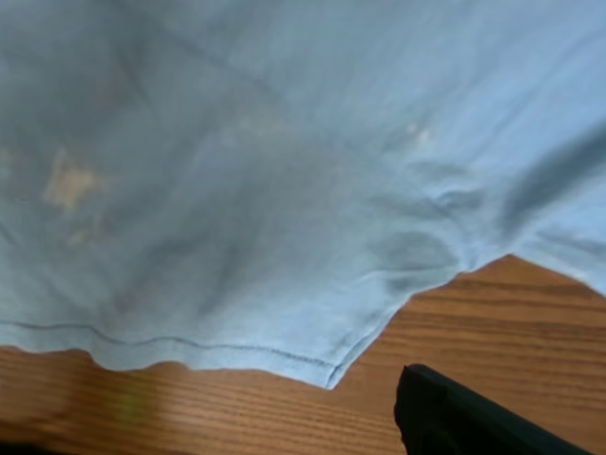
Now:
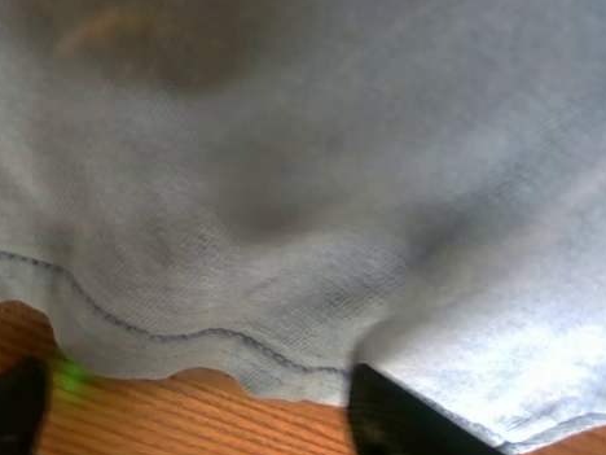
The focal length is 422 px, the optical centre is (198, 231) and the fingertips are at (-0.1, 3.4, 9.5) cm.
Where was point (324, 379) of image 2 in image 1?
[224, 352]
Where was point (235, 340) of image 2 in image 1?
[171, 341]
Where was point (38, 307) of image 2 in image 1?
[83, 348]
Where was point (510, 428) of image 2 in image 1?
[331, 357]
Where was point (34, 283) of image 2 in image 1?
[79, 336]
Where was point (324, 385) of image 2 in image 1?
[225, 355]
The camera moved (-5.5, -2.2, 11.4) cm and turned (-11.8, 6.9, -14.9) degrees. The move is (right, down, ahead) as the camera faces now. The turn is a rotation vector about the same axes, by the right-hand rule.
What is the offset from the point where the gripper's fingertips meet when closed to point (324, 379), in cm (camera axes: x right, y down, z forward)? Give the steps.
Match in image 1: (224, 352)
Lens distortion: small
With the camera's turn undone = (224, 352) rotated by (11.8, -6.9, 14.9) degrees = (154, 259)
Disparity in x = 154 − 324 = -170 px
Pixels from centre = 154 − 198 = -44 px
Depth = (focal length × move right − pixels from centre × move ahead) / disparity = (422 × (-5.5) − (-44) × 11.4) / (-170) = (-2321 − (-501.6)) / (-170) = -1819.4 / (-170) = 10.7 cm
Right of the camera = (x − centre x) × depth / focal length = (324 − 198) × 10.7 / 422 = 3.2 cm
Down from the camera = (y − centre y) × depth / focal length = (379 − 231) × 10.7 / 422 = 3.8 cm
From the fingertips = (right, down, depth) − fingertips = (3.2, 3.8, 10.7) − (-0.1, 3.4, 9.5) = (3.3, 0.4, 1.2) cm
Between the fingers? maybe
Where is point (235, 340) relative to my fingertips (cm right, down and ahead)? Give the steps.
Match in image 1: (171, 341)
Lens distortion: small
With the camera's turn undone = (171, 341) rotated by (11.8, -6.9, 14.9) degrees = (105, 237)
Disparity in x = 105 − 235 = -130 px
Pixels from centre = 105 − 198 = -93 px
Depth = (focal length × move right − pixels from centre × move ahead) / disparity = (422 × (-5.5) − (-93) × 11.4) / (-130) = (-2321 − (-1060.2)) / (-130) = -1260.8 / (-130) = 9.7 cm
Right of the camera = (x − centre x) × depth / focal length = (235 − 198) × 9.7 / 422 = 0.9 cm
Down from the camera = (y − centre y) × depth / focal length = (340 − 231) × 9.7 / 422 = 2.5 cm
From the fingertips = (right, down, depth) − fingertips = (0.9, 2.5, 9.7) − (-0.1, 3.4, 9.5) = (1.0, -0.9, 0.2) cm
Between the fingers? maybe
